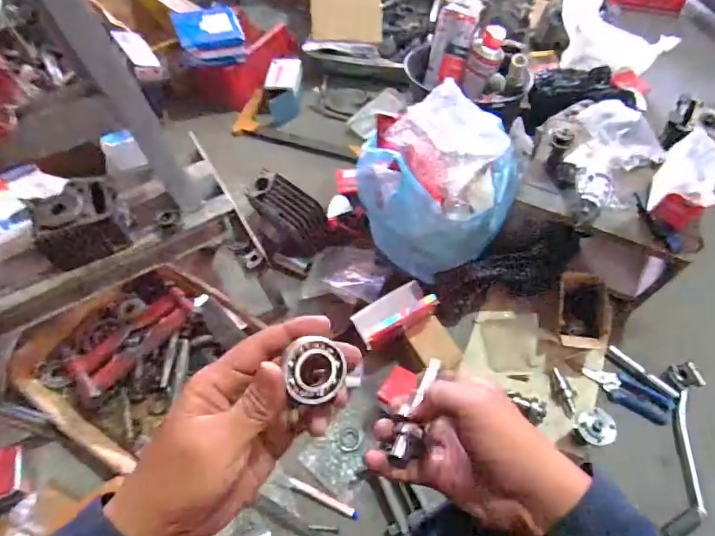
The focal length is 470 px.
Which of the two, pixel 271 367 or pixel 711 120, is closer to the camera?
pixel 271 367

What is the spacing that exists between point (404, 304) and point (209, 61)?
0.705 m

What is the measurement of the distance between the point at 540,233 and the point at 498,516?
1.722 ft

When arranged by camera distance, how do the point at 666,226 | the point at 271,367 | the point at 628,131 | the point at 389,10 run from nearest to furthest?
the point at 271,367 → the point at 666,226 → the point at 628,131 → the point at 389,10

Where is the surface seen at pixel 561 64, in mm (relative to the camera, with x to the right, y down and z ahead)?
(493, -491, 1082)

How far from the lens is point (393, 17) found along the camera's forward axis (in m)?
1.347

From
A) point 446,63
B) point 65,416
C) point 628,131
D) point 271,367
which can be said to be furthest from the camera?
point 446,63

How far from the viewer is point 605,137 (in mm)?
752

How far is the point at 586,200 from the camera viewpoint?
659mm

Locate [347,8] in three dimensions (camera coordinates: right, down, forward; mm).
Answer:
(-17, -637, 1184)

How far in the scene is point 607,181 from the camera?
0.668m

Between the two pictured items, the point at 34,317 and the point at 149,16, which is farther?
the point at 149,16

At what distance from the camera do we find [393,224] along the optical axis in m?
0.662

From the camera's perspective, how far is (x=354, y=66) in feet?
3.941

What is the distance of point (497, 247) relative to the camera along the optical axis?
30.58 inches

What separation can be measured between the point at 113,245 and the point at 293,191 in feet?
0.975

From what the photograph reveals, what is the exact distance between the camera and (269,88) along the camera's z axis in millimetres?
1141

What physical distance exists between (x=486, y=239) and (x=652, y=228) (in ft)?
0.820

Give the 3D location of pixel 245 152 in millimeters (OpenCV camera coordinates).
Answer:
(-257, -275, 1190)

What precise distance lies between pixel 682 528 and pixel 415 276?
55.4 centimetres

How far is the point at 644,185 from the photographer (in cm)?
69.4

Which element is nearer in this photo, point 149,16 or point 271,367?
point 271,367

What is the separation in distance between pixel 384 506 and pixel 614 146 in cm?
67.9
